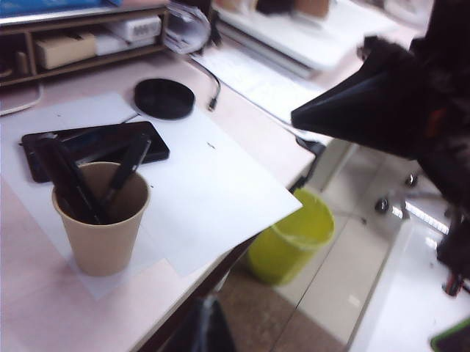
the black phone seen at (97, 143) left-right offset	left 18.4 centimetres
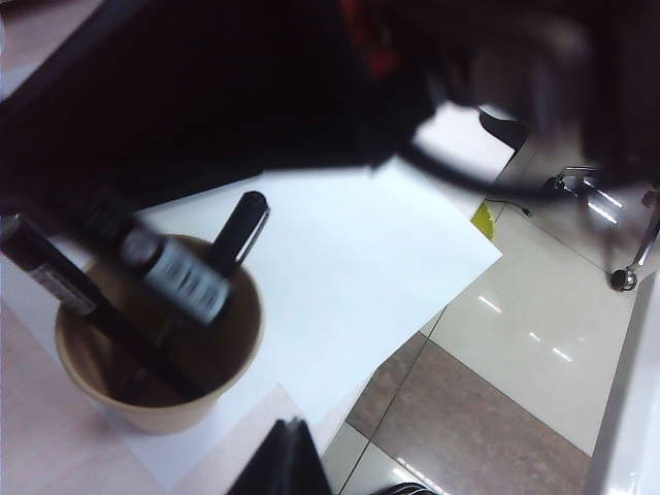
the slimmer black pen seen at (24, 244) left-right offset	left 9.1 centimetres
